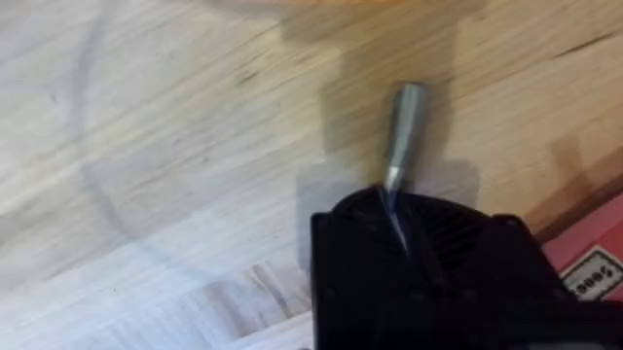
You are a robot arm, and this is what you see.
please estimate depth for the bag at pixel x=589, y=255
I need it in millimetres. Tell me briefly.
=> It's about 185mm away.
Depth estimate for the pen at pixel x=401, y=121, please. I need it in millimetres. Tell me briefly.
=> 193mm from the camera.
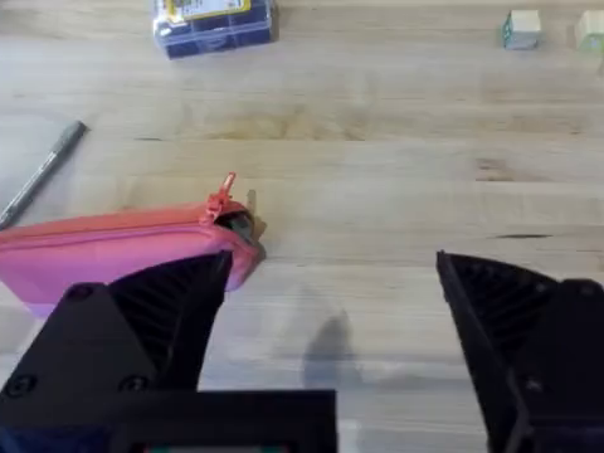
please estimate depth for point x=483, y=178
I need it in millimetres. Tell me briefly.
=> It's about 463mm away.
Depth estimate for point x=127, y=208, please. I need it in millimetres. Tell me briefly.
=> 498mm from the camera.
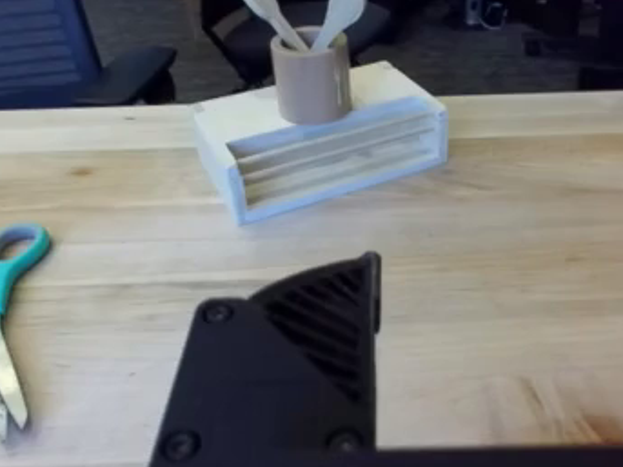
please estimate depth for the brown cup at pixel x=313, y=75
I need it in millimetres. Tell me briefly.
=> It's about 483mm away.
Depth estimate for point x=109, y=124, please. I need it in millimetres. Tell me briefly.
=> 595mm from the camera.
